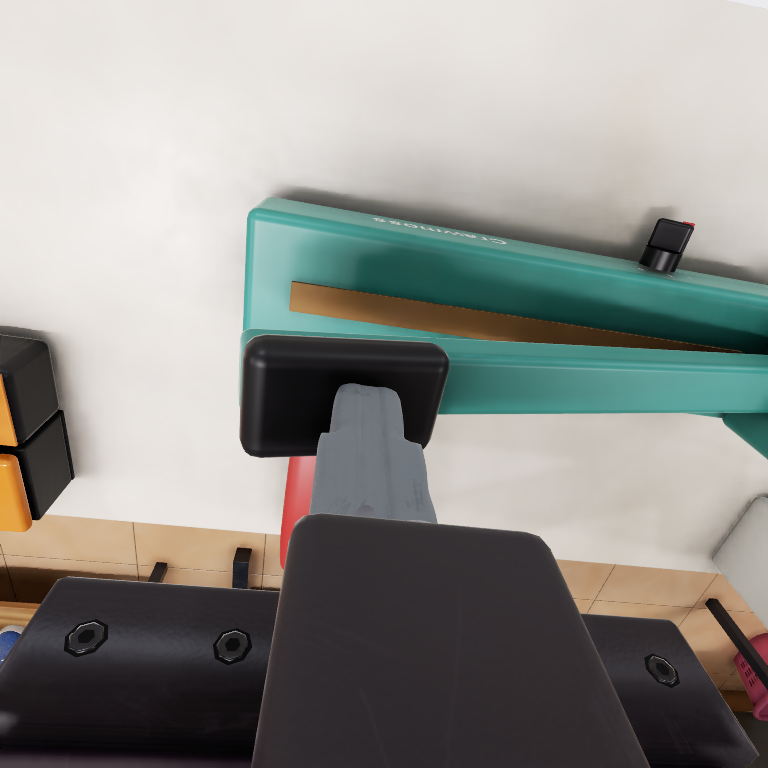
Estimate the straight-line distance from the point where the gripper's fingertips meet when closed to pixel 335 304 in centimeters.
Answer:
10.6

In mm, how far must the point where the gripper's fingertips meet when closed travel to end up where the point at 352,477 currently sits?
50

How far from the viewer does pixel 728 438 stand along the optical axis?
1.215 ft

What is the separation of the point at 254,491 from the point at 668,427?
32.6 centimetres

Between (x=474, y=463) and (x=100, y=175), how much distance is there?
309 mm

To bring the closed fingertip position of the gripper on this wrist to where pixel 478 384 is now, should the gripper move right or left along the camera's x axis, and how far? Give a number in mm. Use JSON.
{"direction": "right", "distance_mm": 45}

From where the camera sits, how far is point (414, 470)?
11.5 cm

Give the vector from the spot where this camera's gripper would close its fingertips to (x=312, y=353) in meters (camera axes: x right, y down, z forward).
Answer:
(-0.015, -0.022, -0.013)

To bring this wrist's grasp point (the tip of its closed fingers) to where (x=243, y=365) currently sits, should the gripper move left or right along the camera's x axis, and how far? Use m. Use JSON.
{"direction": "left", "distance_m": 0.036}

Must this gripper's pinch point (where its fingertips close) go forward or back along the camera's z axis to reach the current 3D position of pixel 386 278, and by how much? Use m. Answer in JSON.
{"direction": "forward", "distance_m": 0.087}

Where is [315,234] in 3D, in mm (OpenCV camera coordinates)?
(-34, -74, 232)

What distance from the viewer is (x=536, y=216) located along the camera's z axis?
0.924ft

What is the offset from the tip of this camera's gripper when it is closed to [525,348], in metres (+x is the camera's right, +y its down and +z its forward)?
(0.067, -0.027, 0.040)

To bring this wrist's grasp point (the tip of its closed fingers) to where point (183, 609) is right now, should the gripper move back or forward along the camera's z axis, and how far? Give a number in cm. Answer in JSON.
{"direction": "back", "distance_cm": 9.4}

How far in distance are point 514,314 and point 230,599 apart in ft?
0.732

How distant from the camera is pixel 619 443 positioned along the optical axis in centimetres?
36.7

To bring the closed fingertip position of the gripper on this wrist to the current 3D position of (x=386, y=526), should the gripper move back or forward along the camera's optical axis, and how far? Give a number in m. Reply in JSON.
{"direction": "back", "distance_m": 0.103}

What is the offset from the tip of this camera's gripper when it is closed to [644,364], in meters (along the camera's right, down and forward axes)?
(0.123, -0.021, 0.052)

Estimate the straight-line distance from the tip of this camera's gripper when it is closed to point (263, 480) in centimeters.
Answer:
23.6

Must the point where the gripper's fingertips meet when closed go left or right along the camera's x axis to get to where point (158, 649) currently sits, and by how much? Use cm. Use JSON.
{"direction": "left", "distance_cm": 2.1}
